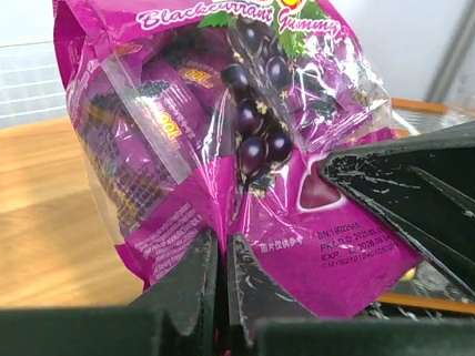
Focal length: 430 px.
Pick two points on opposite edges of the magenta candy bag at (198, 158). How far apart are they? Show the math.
Real span: about 12.3 cm
Edges: (89, 178), (390, 123)
Span in pixels = sqrt((390 - 89)^2 + (178 - 123)^2) = 306 px
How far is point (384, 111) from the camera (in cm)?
18.4
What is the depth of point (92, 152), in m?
0.146
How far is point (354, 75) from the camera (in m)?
0.182
